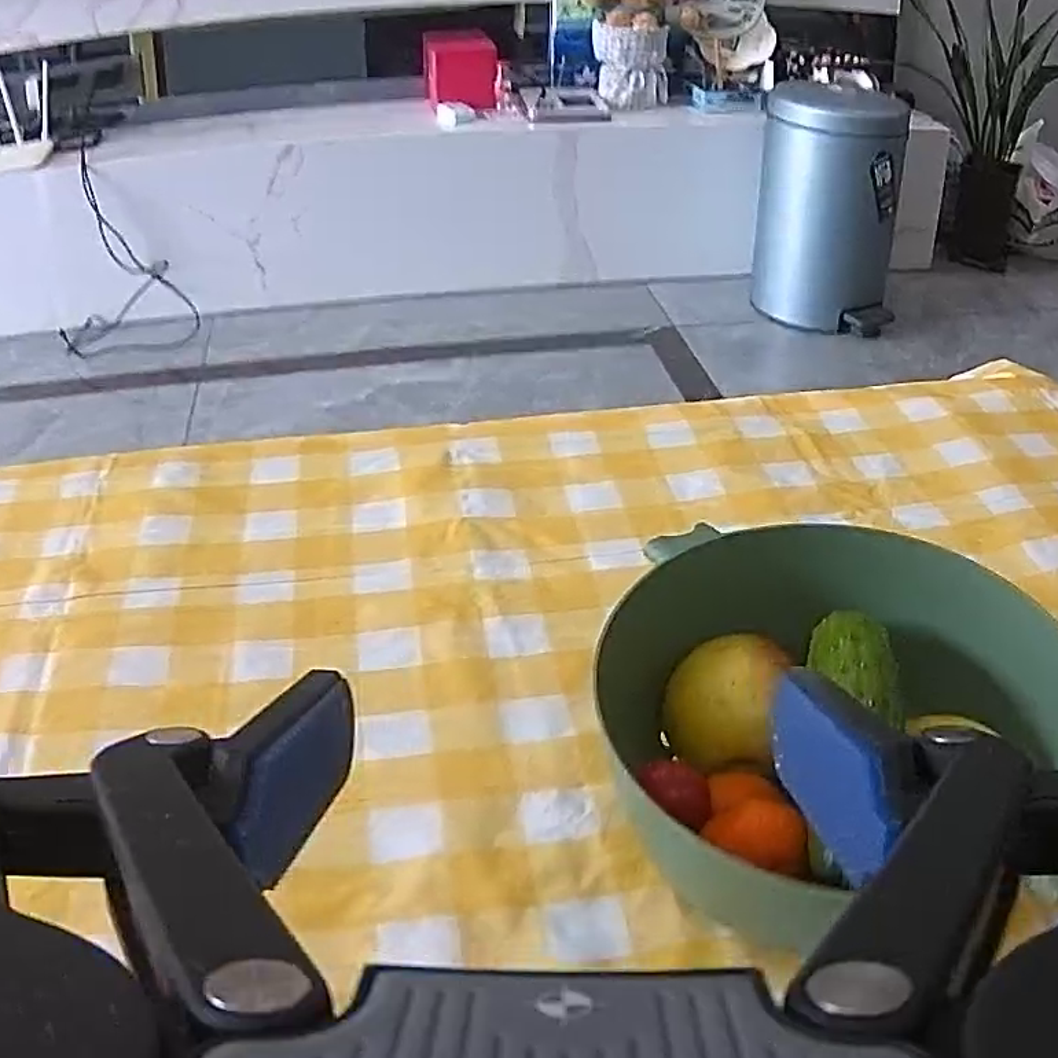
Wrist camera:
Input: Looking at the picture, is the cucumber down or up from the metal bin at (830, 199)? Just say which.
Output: Down.
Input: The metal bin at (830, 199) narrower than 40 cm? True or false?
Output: True.
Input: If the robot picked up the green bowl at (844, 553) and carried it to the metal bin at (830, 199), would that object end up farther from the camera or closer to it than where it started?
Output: Farther.
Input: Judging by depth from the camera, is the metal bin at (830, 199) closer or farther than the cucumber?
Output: Farther.
